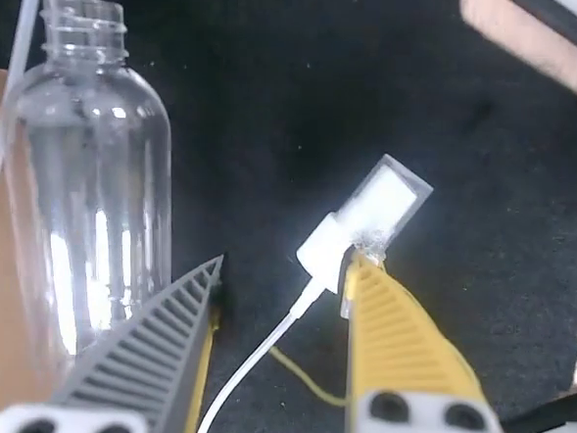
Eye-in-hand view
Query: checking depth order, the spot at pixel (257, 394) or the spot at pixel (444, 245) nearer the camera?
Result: spot at pixel (444, 245)
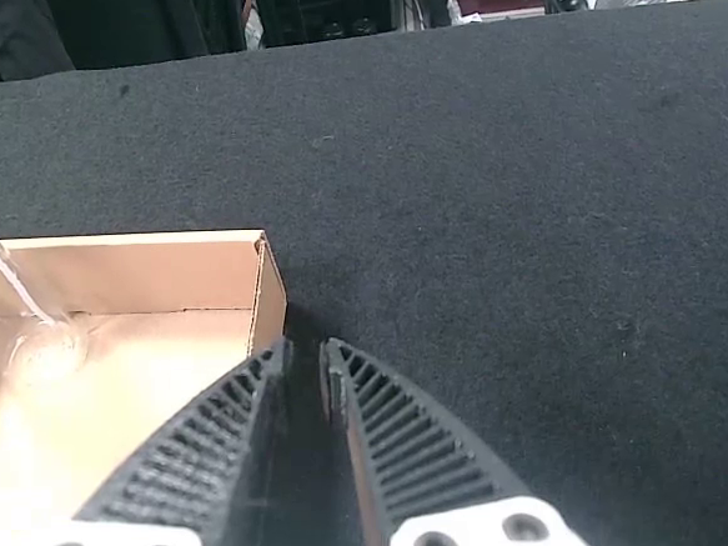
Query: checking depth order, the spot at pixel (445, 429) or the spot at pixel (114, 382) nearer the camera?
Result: spot at pixel (445, 429)
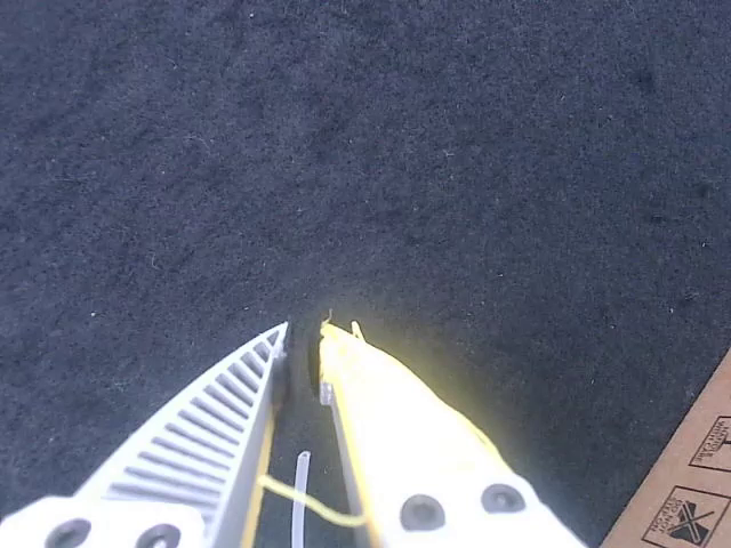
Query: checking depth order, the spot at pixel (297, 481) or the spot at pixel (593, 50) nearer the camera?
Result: spot at pixel (297, 481)
